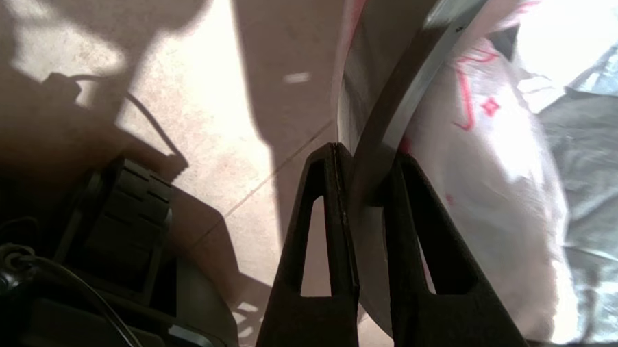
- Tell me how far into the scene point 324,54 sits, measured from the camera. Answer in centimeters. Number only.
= 39.6
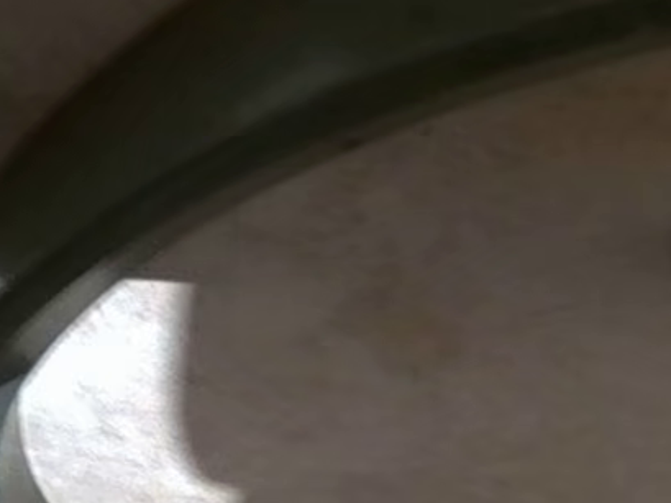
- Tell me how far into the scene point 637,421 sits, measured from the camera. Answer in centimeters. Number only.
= 16.1
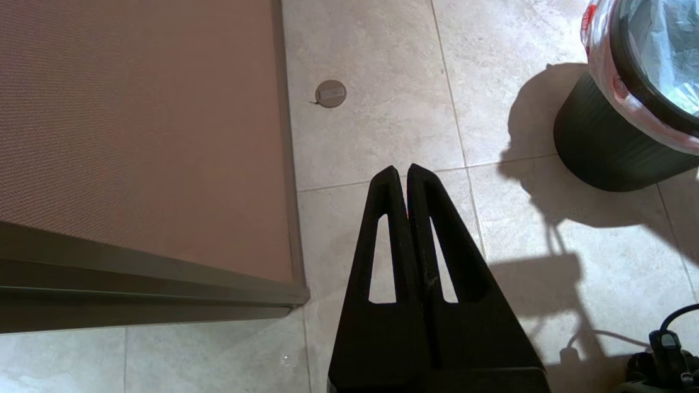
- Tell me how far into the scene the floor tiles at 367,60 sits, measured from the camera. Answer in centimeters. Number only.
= 80.4
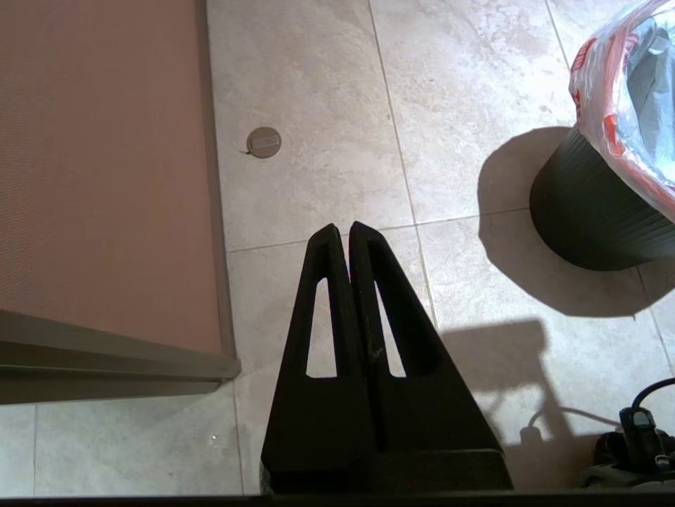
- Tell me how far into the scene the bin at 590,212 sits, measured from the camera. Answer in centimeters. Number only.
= 58.4
